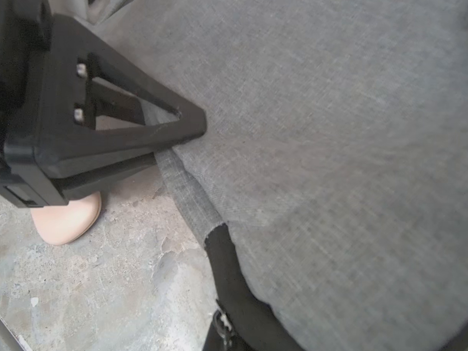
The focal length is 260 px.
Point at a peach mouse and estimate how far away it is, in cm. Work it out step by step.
Pixel: (66, 220)
Opposite edges: (36, 229), (99, 212)
Apparent size = √((99 - 36)² + (229 - 212)²) = 65 px
True size ≈ 5.2 cm
Depth = focal length · true size / apparent size = 260 · 5.2 / 65 = 20.8 cm
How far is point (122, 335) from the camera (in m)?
0.158
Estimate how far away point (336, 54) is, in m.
0.128
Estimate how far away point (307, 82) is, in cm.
12.9
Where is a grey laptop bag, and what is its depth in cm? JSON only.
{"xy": [368, 136], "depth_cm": 10.3}
